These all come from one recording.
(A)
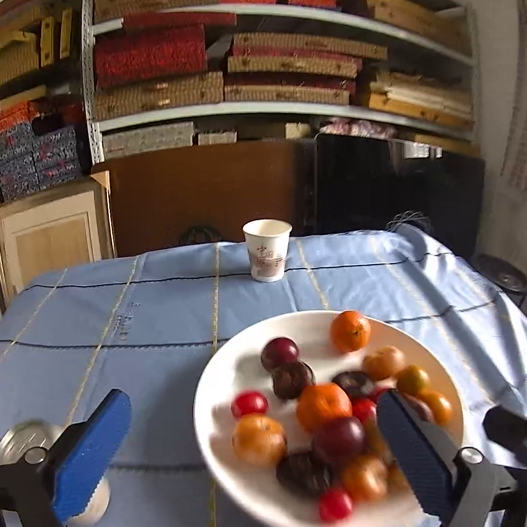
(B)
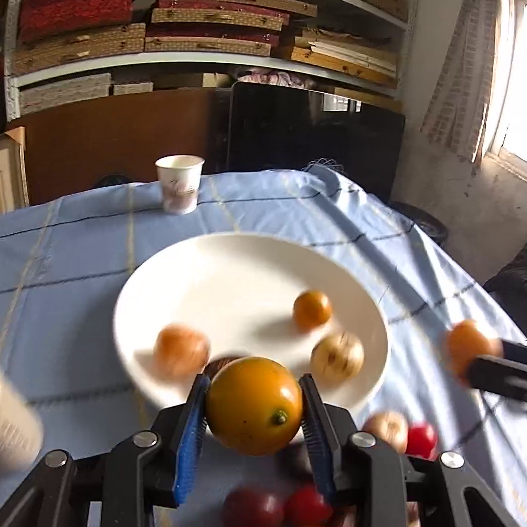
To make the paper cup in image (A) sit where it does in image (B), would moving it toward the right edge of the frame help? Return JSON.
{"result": "no"}
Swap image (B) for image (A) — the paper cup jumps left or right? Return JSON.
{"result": "right"}
